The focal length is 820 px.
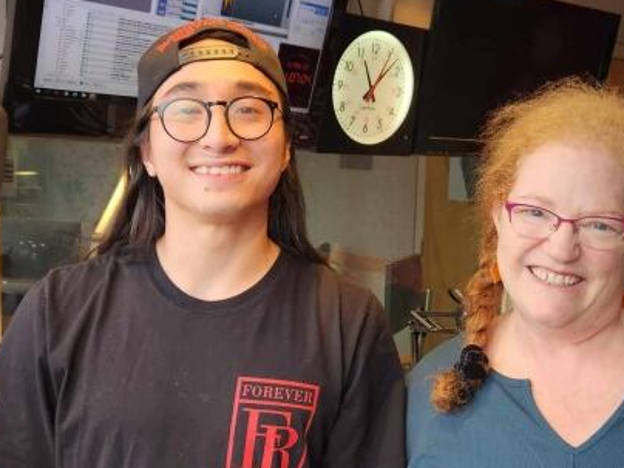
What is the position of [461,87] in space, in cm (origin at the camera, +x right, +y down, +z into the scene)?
(50, -49, 276)

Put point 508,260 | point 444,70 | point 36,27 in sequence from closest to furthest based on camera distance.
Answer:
point 508,260
point 36,27
point 444,70

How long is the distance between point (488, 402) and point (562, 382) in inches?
4.3

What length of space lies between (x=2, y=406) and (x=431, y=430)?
615 millimetres

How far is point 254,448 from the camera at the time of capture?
116cm

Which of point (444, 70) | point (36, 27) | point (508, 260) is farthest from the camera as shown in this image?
point (444, 70)

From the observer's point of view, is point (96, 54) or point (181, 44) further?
point (96, 54)

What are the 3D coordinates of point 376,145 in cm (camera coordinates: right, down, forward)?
(20, -27, 256)

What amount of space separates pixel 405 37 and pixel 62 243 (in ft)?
3.94

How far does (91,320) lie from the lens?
1.22 meters

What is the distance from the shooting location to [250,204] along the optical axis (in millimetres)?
1186

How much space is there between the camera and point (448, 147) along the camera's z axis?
277cm

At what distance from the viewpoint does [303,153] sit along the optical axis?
2.63 metres

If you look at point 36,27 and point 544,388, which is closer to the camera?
point 544,388

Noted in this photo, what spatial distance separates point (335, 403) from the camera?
1207 mm

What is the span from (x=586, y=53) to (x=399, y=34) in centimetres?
88

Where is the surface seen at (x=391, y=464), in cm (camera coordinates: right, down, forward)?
(12, 35, 122)

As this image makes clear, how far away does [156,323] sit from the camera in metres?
1.21

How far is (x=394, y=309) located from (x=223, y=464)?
1.79m

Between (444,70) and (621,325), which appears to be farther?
(444,70)

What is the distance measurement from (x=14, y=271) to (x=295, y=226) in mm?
953

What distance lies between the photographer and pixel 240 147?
1.18 meters

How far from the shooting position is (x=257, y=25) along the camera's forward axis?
84.2 inches
